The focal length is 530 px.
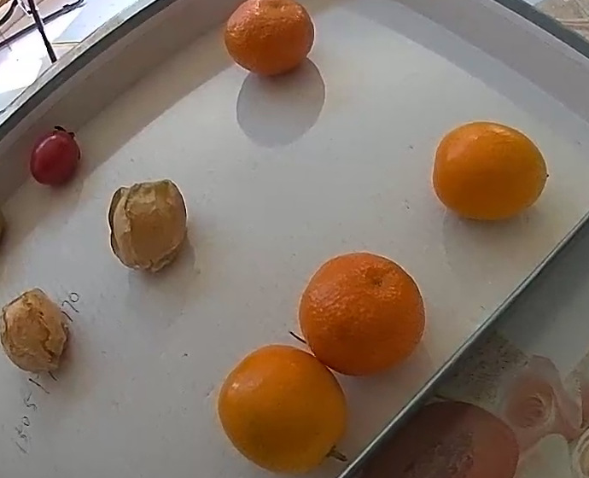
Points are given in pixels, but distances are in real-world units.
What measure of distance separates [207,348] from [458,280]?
86mm

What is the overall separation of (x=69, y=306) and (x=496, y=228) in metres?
0.16

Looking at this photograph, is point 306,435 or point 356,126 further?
point 356,126

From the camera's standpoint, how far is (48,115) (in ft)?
0.73

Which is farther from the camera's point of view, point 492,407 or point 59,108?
point 59,108

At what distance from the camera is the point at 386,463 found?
0.15 meters

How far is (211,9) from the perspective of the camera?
249mm

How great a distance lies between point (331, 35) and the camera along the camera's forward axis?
23.7 cm

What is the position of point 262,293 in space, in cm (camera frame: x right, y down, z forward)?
(-1.1, 1.8, 17.8)

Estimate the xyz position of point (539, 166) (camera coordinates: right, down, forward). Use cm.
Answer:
(7.7, -2.6, 15.7)

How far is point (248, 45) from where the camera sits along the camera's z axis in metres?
0.20

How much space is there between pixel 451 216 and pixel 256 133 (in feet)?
0.28

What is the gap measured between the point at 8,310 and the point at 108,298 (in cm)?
4.0

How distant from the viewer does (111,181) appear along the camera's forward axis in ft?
0.71

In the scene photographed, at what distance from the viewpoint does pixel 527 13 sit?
18.5cm

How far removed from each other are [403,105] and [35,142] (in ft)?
0.55

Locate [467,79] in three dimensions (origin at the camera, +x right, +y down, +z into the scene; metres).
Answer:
(0.068, -0.069, 0.208)

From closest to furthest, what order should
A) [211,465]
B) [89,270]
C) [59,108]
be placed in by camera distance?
[211,465] < [89,270] < [59,108]

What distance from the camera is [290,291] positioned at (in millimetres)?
176

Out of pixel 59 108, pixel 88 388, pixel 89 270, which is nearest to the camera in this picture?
pixel 88 388

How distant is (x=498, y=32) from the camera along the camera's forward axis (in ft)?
0.66

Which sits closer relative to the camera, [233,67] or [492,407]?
[492,407]

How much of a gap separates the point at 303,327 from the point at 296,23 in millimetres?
127
